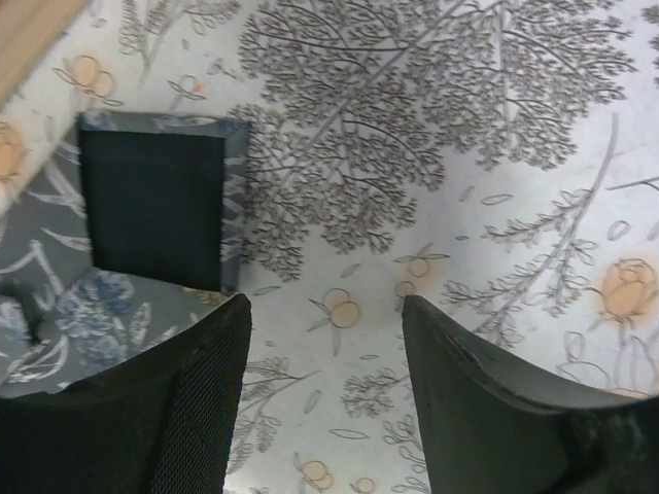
In this image, which is closer: pixel x=451, y=70 or pixel x=138, y=364?
pixel x=138, y=364
In three-dimensional space, how far apart are pixel x=451, y=70 and pixel x=213, y=406? [cm] Digits only.
11.6
How much distance separates the camera from pixel x=551, y=85? [cm] Digits only.
13.3
how far between pixel x=652, y=353 and pixel x=138, y=364
[cm] Digits only.
15.7
